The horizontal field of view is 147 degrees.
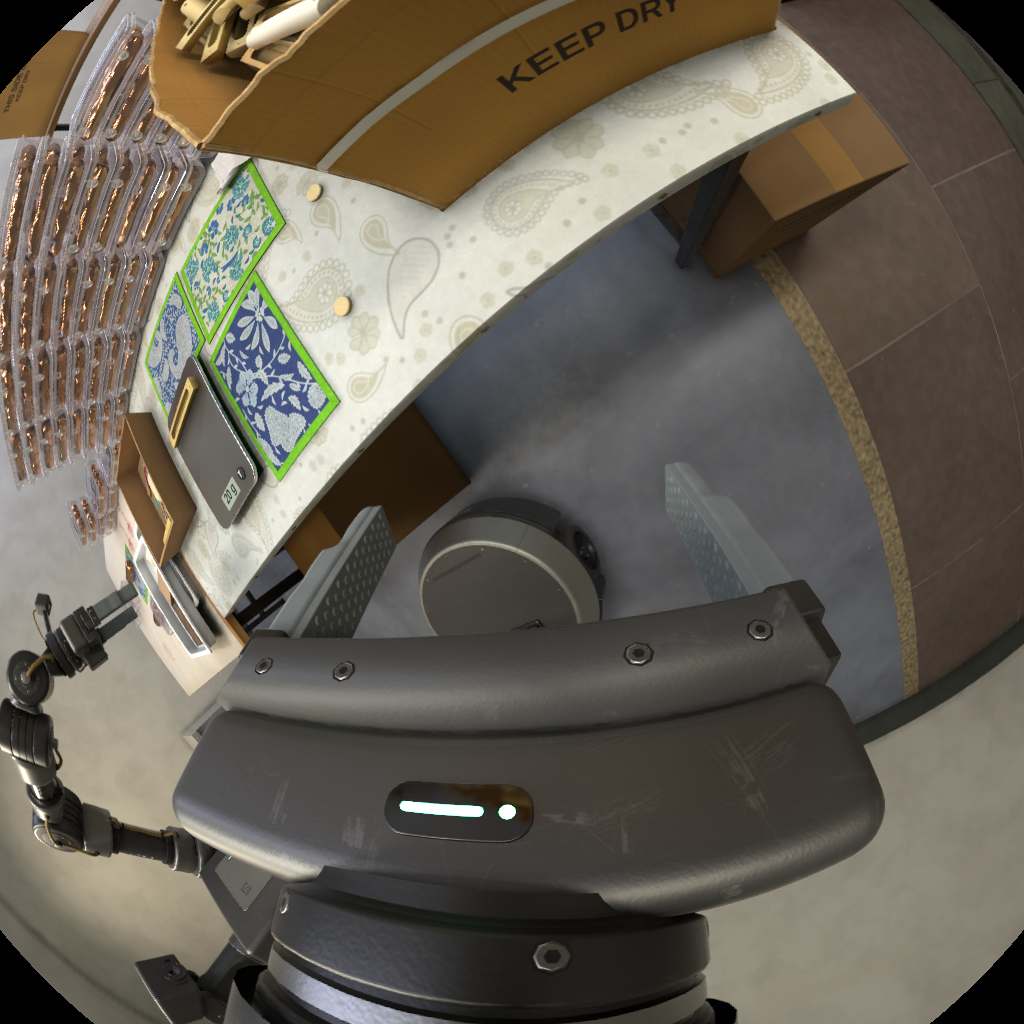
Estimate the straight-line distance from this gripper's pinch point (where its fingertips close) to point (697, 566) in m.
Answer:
0.07

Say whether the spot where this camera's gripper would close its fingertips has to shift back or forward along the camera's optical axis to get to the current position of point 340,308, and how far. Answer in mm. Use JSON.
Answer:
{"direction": "forward", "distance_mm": 163}

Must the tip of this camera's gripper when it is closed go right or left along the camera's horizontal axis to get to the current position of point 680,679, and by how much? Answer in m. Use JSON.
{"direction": "right", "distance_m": 0.020}

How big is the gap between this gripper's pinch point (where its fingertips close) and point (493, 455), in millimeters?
1021

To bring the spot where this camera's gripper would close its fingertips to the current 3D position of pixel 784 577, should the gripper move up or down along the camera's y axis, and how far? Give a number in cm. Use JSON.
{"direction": "down", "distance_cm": 1.7}

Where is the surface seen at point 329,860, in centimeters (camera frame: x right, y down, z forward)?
(-2.3, 4.4, 3.2)

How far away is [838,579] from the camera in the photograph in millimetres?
939

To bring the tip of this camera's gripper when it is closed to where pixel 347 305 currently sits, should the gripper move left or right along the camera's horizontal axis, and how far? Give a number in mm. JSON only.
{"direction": "left", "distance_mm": 156}

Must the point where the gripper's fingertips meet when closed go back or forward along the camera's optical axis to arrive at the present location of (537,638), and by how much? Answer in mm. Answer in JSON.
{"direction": "back", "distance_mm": 89}

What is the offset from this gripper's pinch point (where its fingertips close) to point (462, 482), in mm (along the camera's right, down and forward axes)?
(-151, -86, 1022)

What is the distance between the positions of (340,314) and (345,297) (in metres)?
0.02

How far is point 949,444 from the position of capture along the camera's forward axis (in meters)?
0.65

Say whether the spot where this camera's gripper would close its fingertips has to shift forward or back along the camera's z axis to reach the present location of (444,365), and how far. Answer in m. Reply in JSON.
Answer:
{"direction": "forward", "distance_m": 0.176}

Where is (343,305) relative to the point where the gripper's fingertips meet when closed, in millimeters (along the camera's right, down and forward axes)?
(-161, -190, 161)

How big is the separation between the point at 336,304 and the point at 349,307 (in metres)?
0.02

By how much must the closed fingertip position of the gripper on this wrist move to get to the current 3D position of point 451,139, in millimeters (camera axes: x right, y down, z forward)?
(-45, -248, 30)

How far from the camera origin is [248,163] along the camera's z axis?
0.27 m

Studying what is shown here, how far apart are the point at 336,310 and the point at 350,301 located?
0.68 inches

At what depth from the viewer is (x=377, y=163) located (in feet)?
0.58

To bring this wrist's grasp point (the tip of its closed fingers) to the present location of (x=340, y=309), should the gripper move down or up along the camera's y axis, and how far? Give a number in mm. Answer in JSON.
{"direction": "up", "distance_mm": 187}
